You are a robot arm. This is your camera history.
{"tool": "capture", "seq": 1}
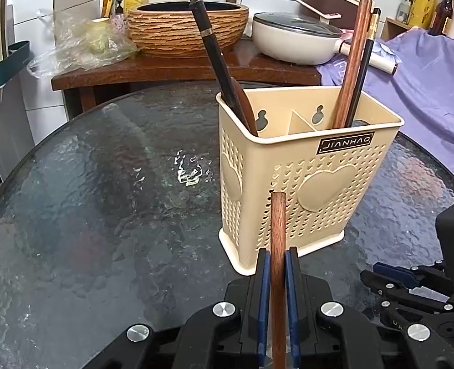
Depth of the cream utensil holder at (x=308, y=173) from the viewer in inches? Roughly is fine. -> Roughly 7 inches
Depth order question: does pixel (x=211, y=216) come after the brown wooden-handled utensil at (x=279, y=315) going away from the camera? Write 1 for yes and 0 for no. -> 1
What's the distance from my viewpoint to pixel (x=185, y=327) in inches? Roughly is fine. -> Roughly 3 inches
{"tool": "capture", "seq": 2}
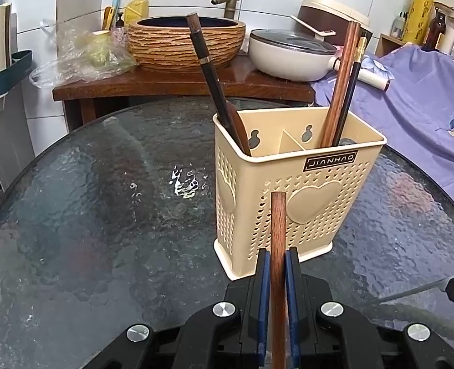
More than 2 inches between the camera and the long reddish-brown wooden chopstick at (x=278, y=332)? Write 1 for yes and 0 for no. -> 1
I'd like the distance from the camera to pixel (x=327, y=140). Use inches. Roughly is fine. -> Roughly 10 inches
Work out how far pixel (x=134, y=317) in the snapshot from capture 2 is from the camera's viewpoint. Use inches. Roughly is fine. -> Roughly 9 inches
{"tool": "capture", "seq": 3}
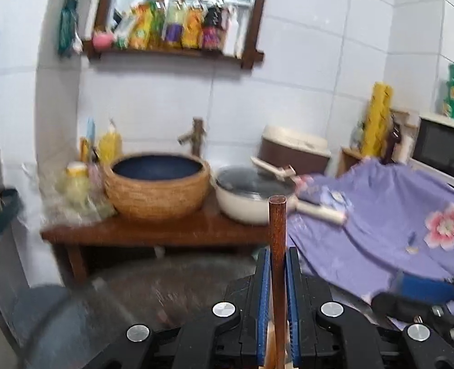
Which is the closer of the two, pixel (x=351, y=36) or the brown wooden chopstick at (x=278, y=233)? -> The brown wooden chopstick at (x=278, y=233)
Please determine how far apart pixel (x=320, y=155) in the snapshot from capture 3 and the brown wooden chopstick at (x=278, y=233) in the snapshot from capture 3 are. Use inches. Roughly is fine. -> Roughly 42 inches
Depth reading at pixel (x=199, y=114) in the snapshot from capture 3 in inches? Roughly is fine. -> Roughly 47 inches
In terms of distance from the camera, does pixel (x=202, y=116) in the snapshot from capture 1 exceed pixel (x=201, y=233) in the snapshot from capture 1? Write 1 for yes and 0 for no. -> 1
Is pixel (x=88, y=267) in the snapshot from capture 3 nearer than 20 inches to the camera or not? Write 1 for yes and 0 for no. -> 0
